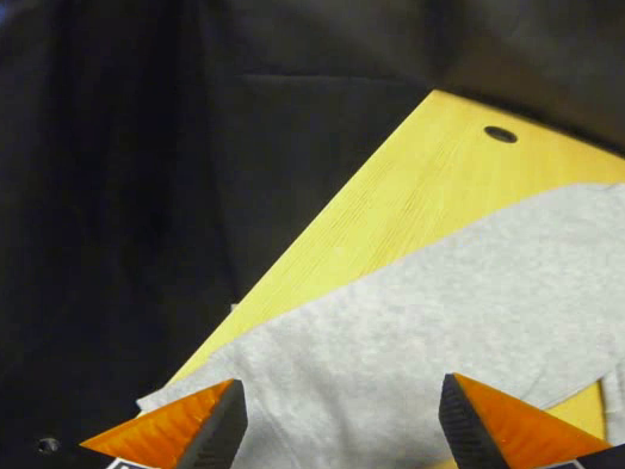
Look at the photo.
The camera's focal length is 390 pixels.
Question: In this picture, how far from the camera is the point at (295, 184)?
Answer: It's 72 cm away.

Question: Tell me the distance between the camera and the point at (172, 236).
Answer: That's 59 cm.

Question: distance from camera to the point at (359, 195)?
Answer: About 37 cm from the camera.

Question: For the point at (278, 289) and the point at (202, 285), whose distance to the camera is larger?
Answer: The point at (202, 285) is more distant.

